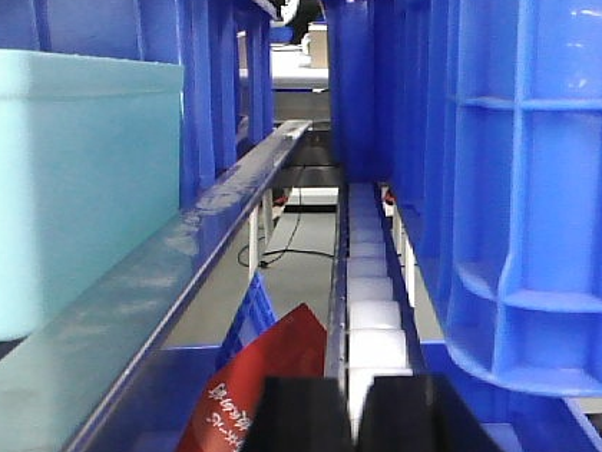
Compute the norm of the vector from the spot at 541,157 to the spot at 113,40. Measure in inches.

13.1 in

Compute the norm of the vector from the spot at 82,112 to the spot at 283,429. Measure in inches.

9.8 in

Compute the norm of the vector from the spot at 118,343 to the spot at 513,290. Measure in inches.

5.1 in

